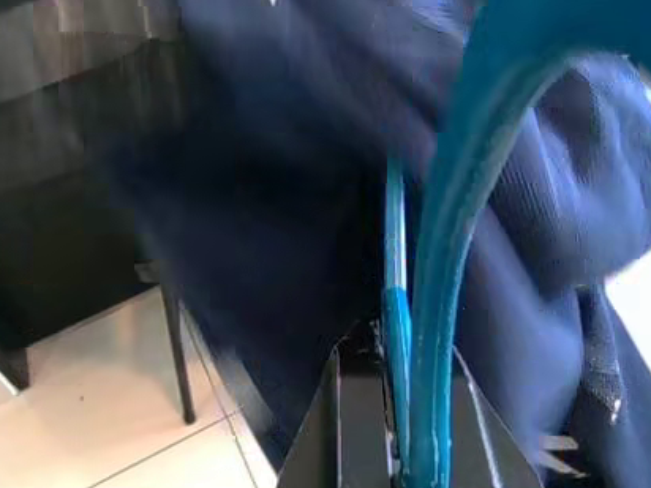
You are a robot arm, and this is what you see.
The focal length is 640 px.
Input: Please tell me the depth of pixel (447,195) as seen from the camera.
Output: 0.060 m
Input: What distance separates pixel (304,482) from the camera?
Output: 0.071 m
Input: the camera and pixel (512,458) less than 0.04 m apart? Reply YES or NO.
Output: NO
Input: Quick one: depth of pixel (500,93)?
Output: 0.057 m
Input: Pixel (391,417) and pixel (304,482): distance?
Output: 0.014 m
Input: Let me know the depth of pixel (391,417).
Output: 0.079 m
